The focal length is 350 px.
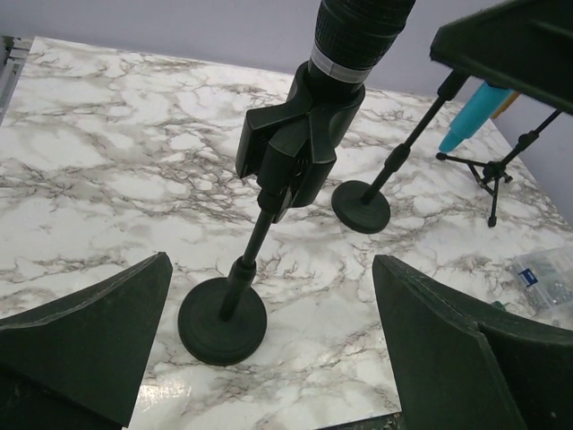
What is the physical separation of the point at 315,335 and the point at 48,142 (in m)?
0.480

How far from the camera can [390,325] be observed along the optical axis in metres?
0.125

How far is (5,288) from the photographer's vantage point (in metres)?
0.391

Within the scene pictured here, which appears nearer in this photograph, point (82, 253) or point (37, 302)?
point (37, 302)

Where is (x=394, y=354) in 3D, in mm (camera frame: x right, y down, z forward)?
(37, 47, 122)

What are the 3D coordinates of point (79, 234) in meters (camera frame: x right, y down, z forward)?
(-0.272, 0.019, 0.451)

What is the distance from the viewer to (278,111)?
18.7cm

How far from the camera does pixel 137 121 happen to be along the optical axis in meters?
0.594

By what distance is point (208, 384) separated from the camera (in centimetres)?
39.5

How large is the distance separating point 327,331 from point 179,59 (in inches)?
24.33

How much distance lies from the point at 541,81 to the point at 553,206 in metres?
0.852

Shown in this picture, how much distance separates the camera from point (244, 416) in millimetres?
387

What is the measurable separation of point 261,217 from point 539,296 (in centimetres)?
58.4

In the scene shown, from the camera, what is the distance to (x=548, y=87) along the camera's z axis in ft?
0.479

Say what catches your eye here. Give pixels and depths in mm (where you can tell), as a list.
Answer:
- microphone (358,31): 169 mm
- clear bag (546,273)

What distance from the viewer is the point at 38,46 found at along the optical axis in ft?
2.068

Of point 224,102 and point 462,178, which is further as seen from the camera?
point 462,178

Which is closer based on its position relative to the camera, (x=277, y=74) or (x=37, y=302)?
(x=37, y=302)
